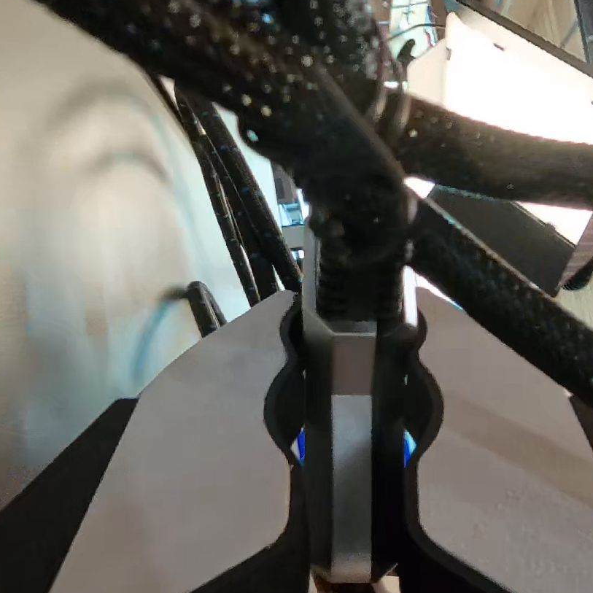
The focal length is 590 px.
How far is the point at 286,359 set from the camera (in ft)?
0.335

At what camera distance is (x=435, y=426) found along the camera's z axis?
8.7 centimetres

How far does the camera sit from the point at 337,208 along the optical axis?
8.3 cm

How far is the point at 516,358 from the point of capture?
98 mm

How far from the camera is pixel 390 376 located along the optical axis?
100 millimetres

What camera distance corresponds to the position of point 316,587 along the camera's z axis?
0.644 ft

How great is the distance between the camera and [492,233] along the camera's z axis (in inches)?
30.57
